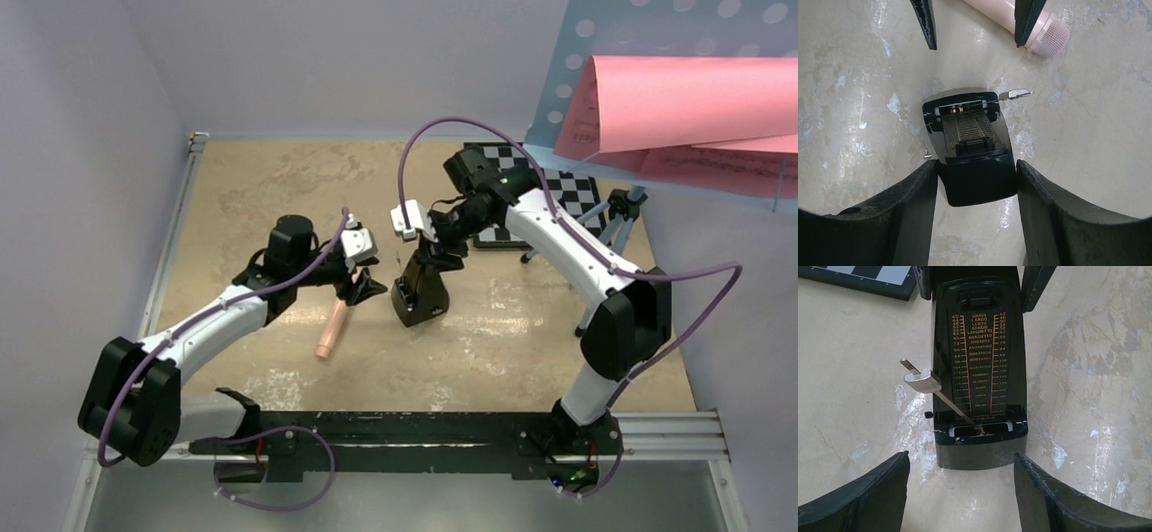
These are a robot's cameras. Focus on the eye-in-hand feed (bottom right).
the metronome seen at (979, 387) sideways distance from gripper ... 0.010 m right
end effector approach distance the metronome seen at (979, 387) ... 0.052 m
